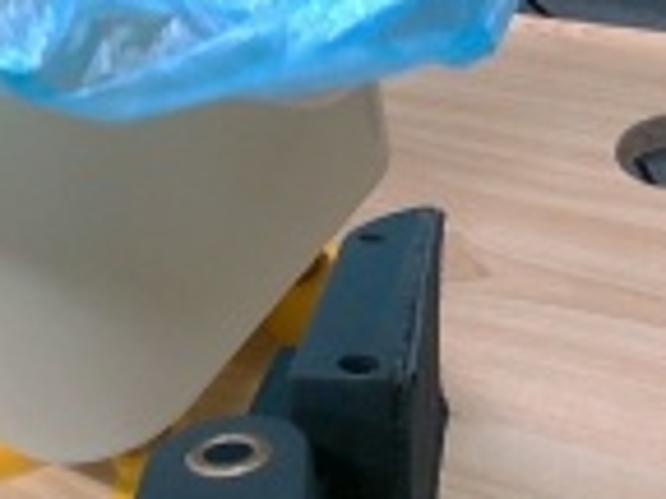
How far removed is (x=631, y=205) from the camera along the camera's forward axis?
368mm

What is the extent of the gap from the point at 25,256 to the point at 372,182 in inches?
4.54

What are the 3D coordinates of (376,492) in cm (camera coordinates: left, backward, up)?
(-0.4, -7.5, -1.8)

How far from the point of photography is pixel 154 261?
0.220 metres

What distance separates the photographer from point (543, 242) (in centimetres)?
36.6

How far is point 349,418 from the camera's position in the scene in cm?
7.4

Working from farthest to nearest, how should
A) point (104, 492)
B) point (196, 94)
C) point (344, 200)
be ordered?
point (104, 492), point (344, 200), point (196, 94)

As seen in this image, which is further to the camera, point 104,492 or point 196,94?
point 104,492

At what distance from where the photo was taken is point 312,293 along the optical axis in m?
0.340

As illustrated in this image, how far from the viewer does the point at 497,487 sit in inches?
11.55

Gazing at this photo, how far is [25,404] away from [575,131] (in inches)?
10.10

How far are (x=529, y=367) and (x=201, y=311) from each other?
0.128 meters

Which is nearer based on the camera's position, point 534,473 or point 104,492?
point 534,473

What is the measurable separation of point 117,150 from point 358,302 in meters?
0.123

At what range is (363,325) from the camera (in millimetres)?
81

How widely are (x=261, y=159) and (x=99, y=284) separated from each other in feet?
0.159

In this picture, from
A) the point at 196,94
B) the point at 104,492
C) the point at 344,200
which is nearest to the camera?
the point at 196,94

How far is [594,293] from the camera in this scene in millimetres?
340

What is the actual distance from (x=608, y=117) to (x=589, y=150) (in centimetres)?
2.3

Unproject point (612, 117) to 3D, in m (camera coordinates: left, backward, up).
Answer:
(-0.118, -0.412, 0.056)

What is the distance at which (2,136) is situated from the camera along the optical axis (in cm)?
18.3

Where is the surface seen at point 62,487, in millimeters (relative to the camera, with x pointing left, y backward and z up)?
(83, -336, -75)
